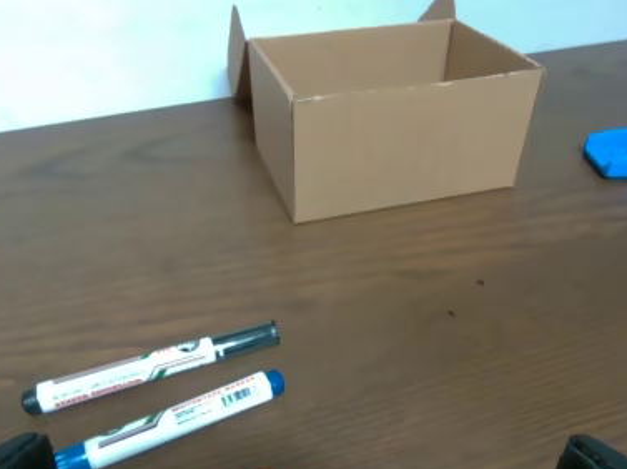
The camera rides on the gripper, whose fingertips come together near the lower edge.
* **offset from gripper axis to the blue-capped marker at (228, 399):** Left: 36 mm; down: 106 mm
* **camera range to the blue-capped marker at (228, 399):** 275 mm
